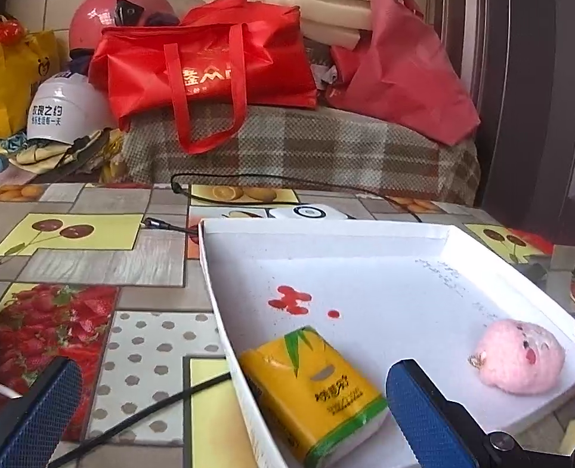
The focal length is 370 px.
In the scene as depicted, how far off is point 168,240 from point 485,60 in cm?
81.9

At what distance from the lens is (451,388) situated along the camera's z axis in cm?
21.9

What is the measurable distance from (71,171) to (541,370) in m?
0.71

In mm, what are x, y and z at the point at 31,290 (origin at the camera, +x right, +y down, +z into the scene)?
(-210, 44, 247)

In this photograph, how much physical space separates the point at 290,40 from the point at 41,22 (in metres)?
0.69

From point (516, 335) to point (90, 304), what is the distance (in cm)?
31.7

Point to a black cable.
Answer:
[144,412]

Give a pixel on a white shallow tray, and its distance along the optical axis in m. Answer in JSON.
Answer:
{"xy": [358, 236], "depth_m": 0.374}

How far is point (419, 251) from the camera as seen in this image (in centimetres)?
40.7

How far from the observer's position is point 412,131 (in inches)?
26.42

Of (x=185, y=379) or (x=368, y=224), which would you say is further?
(x=368, y=224)

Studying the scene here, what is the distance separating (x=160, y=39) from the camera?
0.56m

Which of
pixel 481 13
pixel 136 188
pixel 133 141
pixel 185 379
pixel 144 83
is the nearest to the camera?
pixel 185 379

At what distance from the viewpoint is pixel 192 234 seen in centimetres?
38.9

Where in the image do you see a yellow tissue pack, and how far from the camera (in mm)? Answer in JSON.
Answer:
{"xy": [314, 397], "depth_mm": 165}

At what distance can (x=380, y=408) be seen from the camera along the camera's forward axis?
164 millimetres

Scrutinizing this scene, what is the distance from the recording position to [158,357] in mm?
214

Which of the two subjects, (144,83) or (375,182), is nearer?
(144,83)

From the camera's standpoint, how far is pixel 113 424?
0.16 m

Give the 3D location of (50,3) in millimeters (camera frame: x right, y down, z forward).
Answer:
(-598, -646, 691)

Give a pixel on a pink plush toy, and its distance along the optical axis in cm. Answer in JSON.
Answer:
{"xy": [519, 356], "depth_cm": 20.4}
